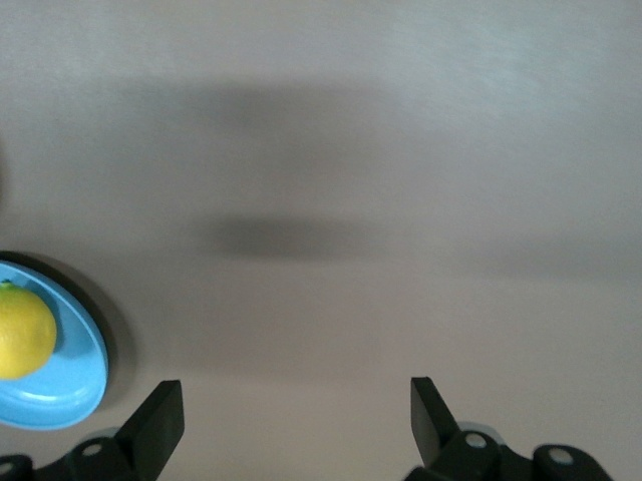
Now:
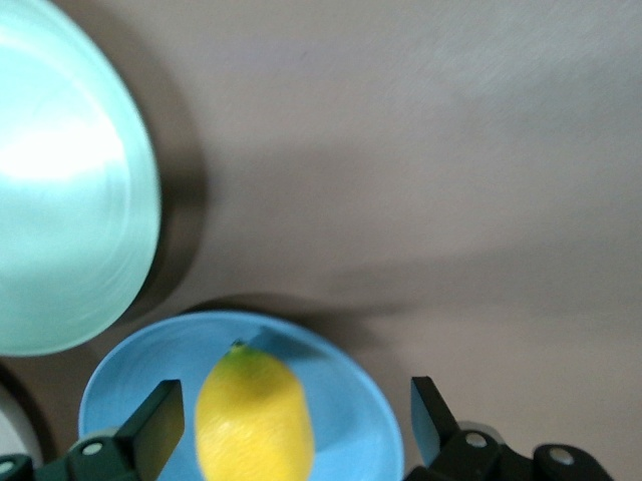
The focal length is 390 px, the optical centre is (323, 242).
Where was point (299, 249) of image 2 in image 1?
[56, 232]
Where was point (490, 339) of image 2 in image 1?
[169, 310]
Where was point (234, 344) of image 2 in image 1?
[3, 281]
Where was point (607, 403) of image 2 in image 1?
[238, 362]
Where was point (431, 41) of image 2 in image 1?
[126, 131]
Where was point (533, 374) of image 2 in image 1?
[195, 336]
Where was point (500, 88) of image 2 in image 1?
[165, 166]
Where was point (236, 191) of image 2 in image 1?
[16, 190]
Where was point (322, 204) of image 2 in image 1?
[68, 209]
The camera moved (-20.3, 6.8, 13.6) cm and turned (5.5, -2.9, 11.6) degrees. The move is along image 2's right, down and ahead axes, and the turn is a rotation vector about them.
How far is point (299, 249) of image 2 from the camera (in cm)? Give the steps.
Same point in image 1: (56, 232)
Lens distortion: small
Without the rotation = (56, 232) rotated by (-5.5, 2.9, -11.6) degrees = (89, 320)
Parallax in x = 89 − 299 = -210 px
Pixels from centre = 89 − 323 = -234 px
Depth = (focal length × move right − pixels from centre × move ahead) ÷ parallax = (390 × (-20.3) − (-234) × 13.6) ÷ (-210) = (-7917 − (-3182.4)) ÷ (-210) = -4734.6 ÷ (-210) = 22.5 cm
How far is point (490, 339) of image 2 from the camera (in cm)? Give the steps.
Same point in image 1: (169, 310)
Lens distortion: small
Without the rotation = (169, 310) rotated by (-5.5, 2.9, -11.6) degrees = (208, 376)
Parallax in x = 208 − 490 = -282 px
Pixels from centre = 208 − 323 = -115 px
Depth = (focal length × move right − pixels from centre × move ahead) ÷ parallax = (390 × (-20.3) − (-115) × 13.6) ÷ (-282) = (-7917 − (-1564)) ÷ (-282) = -6353 ÷ (-282) = 22.5 cm
